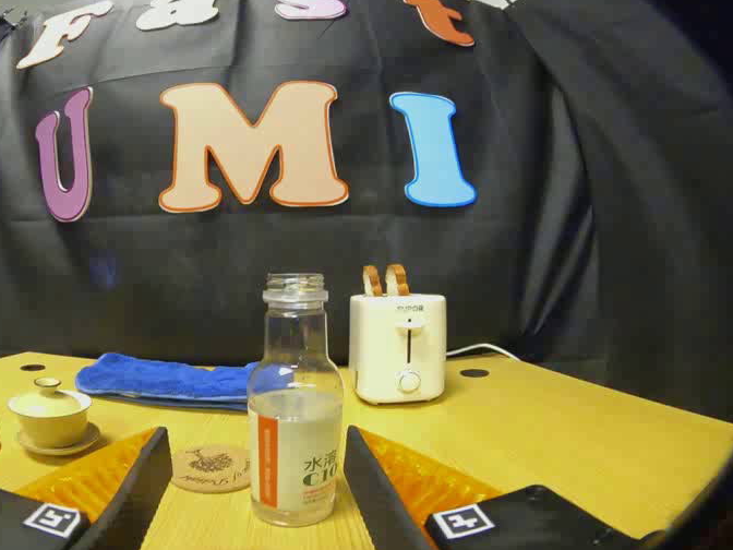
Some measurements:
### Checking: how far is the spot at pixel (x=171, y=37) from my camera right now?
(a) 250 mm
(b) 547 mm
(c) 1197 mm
b

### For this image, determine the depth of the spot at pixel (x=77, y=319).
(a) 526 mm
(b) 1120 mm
a

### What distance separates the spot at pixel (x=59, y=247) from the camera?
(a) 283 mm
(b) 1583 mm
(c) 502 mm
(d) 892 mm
c

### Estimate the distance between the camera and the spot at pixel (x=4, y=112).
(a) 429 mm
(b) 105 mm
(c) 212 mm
a

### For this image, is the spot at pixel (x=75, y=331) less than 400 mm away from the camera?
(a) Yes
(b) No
b

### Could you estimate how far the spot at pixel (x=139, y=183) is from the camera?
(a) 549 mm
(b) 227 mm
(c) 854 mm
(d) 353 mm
a

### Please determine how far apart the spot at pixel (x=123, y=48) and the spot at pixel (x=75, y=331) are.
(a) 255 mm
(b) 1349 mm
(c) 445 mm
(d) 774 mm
d

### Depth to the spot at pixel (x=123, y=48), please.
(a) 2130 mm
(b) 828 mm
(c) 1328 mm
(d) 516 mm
d

